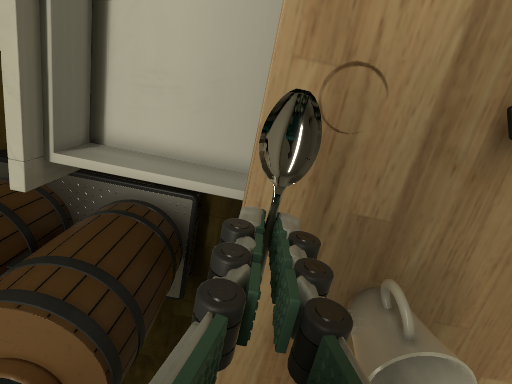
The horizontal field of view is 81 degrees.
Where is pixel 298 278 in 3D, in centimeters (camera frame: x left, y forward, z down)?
(-1.5, 10.5, 3.0)

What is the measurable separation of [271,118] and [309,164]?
0.029m

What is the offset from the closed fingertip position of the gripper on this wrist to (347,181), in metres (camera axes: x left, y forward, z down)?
(-0.079, 0.129, -0.035)

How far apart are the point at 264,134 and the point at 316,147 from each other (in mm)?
25

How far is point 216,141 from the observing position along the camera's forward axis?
0.419 meters

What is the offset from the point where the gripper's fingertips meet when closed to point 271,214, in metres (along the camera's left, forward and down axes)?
(-0.002, 0.001, -0.014)

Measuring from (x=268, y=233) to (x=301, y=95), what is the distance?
0.069m

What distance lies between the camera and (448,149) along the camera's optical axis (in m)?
0.265

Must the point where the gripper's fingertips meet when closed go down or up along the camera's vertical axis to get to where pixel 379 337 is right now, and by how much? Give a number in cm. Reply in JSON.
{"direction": "down", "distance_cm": 9.3}

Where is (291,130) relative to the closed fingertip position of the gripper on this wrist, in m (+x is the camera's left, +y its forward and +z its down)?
(-0.012, -0.002, -0.056)

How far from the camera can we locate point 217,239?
132.0cm

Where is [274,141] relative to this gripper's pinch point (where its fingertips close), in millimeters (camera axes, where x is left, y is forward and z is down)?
(-4, -1, -50)

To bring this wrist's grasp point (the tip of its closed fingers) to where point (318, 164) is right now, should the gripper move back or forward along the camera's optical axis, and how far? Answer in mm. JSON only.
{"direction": "forward", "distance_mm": 125}

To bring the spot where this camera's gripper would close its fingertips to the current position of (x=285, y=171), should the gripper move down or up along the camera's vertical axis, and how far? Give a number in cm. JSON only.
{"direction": "up", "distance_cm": 3.6}

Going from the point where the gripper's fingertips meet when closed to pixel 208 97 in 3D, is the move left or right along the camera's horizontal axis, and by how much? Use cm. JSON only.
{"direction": "left", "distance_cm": 6.9}

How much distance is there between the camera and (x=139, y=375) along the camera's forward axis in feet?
5.229

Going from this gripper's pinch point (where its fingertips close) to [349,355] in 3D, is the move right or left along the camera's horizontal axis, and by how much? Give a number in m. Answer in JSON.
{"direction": "right", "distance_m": 0.019}

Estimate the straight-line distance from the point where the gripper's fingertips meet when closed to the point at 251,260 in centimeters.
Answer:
3.2

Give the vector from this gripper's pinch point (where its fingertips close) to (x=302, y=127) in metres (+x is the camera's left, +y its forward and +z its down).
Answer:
(-0.017, -0.003, -0.057)

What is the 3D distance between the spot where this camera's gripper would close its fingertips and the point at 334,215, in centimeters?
15.7
